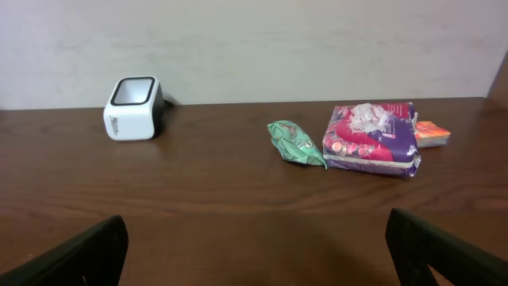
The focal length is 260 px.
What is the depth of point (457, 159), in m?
0.40
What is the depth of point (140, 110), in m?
0.45
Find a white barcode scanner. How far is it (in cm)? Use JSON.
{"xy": [135, 106], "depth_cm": 45.3}
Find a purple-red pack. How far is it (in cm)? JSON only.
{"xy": [369, 140], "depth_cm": 35.9}
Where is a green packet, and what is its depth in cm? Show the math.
Pixel: (294, 143)
Endpoints: (282, 158), (309, 137)
Apparent span = sqrt((309 - 282)^2 + (158 - 137)^2) = 34 px
True span ≈ 5.2 cm
Depth = focal length * true span / apparent span = 260 * 5.2 / 34 = 39.8 cm
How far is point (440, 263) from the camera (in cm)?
7.0
